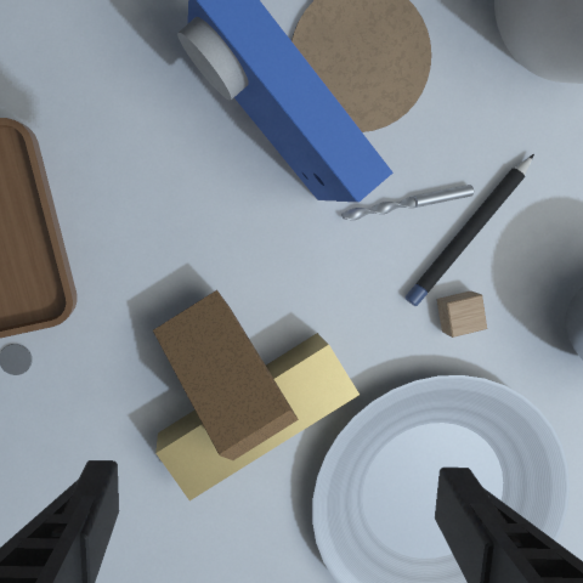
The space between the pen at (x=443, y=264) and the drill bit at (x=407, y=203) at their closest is 0.4 inches.
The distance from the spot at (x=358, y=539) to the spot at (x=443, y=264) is 7.8 inches.
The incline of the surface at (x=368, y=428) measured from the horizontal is 24°.
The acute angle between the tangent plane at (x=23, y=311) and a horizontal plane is 0°.
